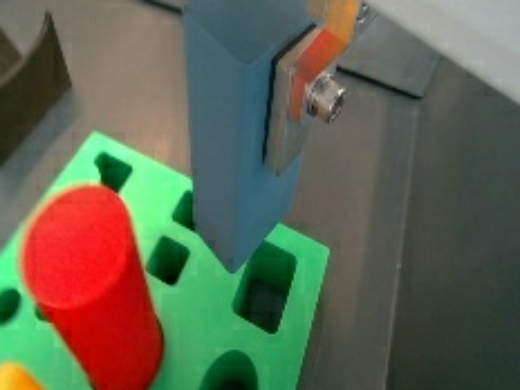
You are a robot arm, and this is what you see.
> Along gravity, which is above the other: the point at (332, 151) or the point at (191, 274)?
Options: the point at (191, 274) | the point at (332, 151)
the point at (191, 274)
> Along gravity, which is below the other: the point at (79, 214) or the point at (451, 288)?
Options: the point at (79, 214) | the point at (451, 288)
the point at (451, 288)
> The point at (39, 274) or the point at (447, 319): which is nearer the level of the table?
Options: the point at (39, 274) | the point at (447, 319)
the point at (447, 319)
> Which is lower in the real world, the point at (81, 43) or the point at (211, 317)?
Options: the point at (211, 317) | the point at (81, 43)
the point at (81, 43)
